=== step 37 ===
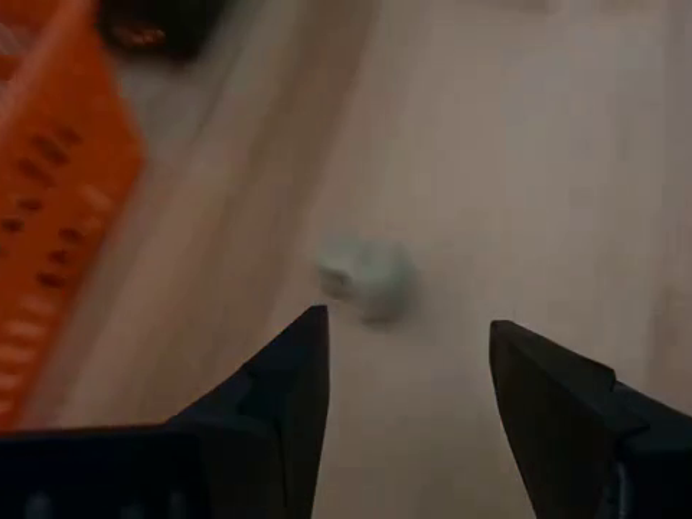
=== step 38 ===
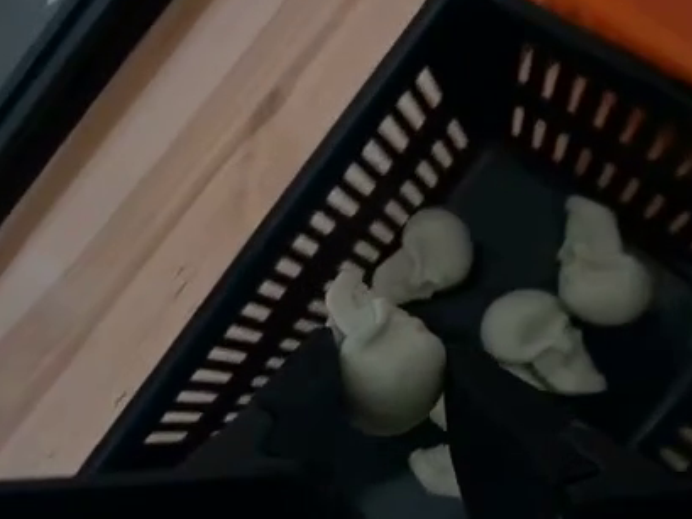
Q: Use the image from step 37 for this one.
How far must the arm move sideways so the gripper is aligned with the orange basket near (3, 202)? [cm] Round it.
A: left: 10 cm
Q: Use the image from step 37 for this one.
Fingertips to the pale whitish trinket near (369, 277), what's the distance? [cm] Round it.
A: approx. 4 cm
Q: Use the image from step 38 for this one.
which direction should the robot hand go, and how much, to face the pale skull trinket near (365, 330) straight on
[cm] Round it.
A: left: 1 cm; up: 1 cm
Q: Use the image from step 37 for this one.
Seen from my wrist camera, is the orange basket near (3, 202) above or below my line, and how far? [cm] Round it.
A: up: 3 cm
